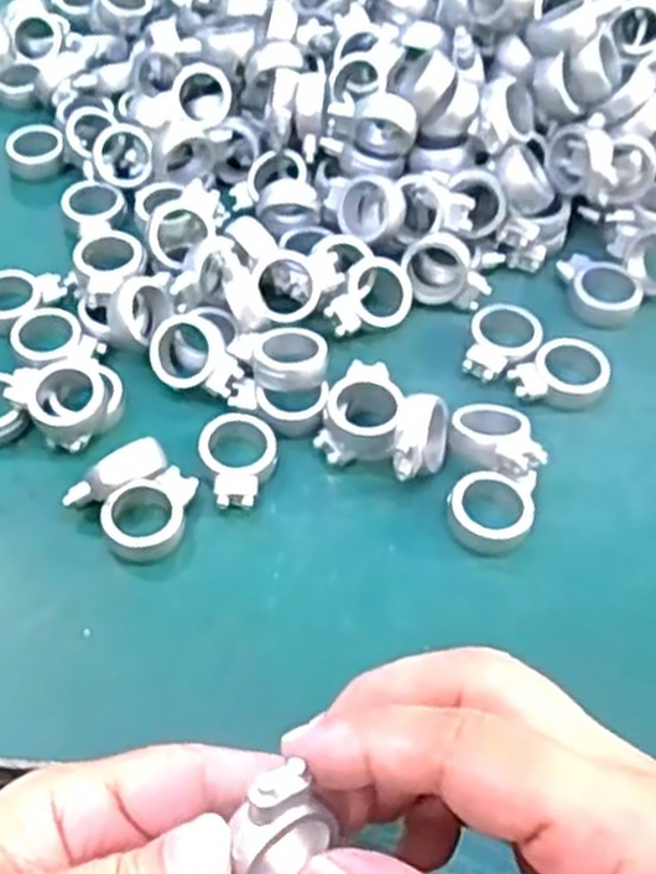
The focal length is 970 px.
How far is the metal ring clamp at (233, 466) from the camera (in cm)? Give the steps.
Edge pixels: (237, 411), (237, 508)
Actual span ≈ 3.2 cm
Span in pixels = 508 - 411 = 97 px
Distance from the camera = focal length * actual span / span in pixels = 970 * 3.2 / 97 = 32.0 cm
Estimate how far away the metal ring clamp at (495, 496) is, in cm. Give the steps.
Edge pixels: (447, 512), (535, 512)
Actual span ≈ 2.8 cm
Span in pixels = 535 - 447 = 88 px
Distance from the camera = focal length * actual span / span in pixels = 970 * 2.8 / 88 = 30.9 cm
